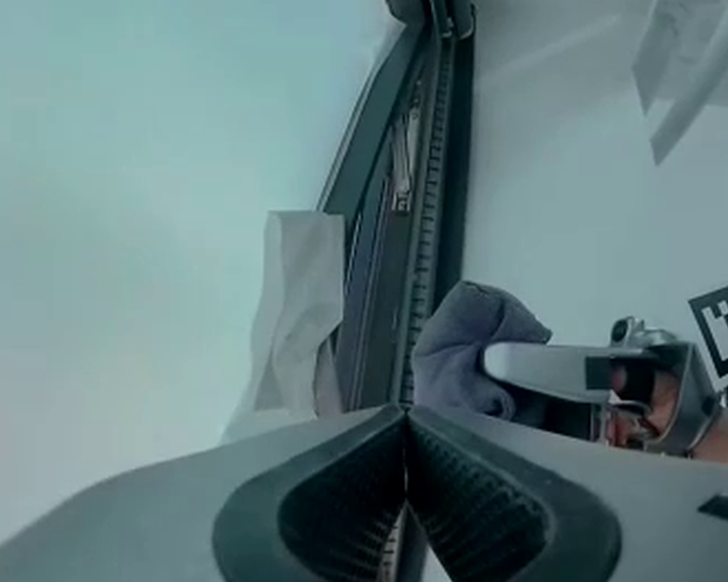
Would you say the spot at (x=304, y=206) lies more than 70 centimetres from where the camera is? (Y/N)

N

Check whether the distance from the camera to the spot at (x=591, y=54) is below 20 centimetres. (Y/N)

N

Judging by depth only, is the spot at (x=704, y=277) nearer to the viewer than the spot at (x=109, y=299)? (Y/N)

N

